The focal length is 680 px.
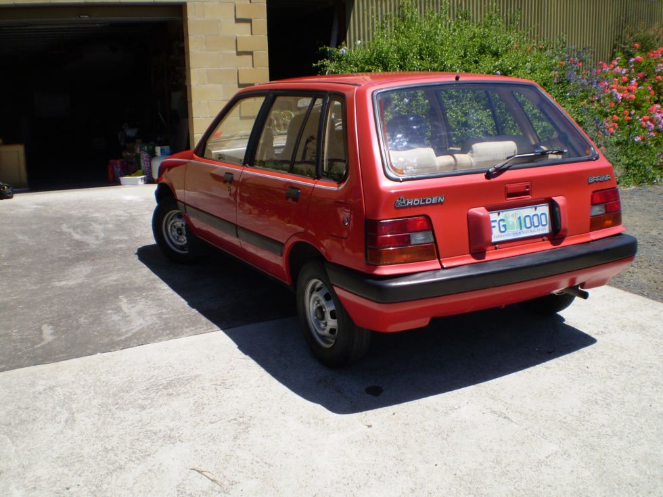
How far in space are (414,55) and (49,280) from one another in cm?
586

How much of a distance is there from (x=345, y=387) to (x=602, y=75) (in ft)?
30.8

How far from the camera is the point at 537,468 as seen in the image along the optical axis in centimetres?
306

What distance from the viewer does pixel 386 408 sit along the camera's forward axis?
3.65 metres

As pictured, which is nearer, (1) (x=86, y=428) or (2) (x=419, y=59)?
(1) (x=86, y=428)

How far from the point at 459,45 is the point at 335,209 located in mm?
6794

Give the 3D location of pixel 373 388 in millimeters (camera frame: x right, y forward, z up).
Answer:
(238, 3887, -801)

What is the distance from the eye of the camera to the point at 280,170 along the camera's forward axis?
175 inches

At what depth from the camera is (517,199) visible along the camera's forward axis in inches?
149

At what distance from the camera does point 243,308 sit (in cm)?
527

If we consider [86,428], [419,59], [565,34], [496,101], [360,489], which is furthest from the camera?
[565,34]

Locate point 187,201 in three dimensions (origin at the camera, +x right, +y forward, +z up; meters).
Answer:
(-1.25, 5.90, 0.41)

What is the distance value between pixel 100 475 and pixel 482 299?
82.4 inches

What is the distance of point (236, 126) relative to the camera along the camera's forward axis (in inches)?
210

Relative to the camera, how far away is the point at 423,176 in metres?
3.61

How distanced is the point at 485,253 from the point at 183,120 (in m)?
10.3

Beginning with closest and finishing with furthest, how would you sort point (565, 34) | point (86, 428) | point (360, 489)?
point (360, 489)
point (86, 428)
point (565, 34)

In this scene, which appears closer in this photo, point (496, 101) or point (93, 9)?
point (496, 101)

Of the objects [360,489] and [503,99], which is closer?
[360,489]

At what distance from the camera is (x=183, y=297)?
5.55 metres

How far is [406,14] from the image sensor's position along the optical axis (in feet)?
37.4

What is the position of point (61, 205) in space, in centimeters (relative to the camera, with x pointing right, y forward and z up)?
(-384, 966, 62)

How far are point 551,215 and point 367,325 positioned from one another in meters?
1.26
